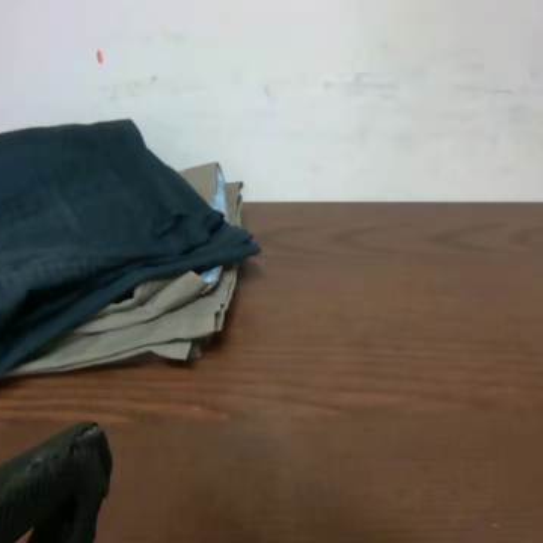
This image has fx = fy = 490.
Question: How far is the blue cloth located at (18, 223) from where the fingertips are? Use a full sentence.
Answer: The distance from the fingertips to the blue cloth located at (18, 223) is 0.411 m.

Question: How far in the gripper's pointing direction does the khaki garment located at (166, 323) lie beyond the fingertips? Use a full sentence.
Answer: The fingertips would come level with the khaki garment located at (166, 323) after a forward move of 0.229 m.

Question: How far across, left or right, is the khaki garment located at (166, 323) from the jaws? Use a full sentence.
Answer: The lateral shift required before the jaws line up with the khaki garment located at (166, 323) is 0.126 m to the left.

